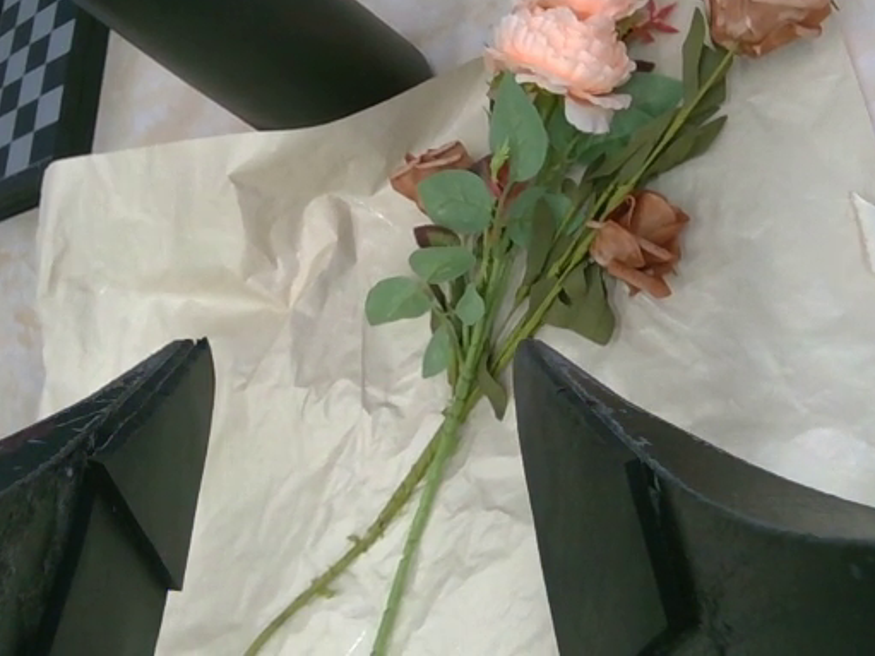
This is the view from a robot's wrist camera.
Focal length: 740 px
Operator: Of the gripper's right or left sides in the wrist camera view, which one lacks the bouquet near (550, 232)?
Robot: Left.
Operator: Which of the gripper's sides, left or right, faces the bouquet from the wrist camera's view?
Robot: Right.
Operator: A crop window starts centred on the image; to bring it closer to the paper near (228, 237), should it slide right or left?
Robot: Left.
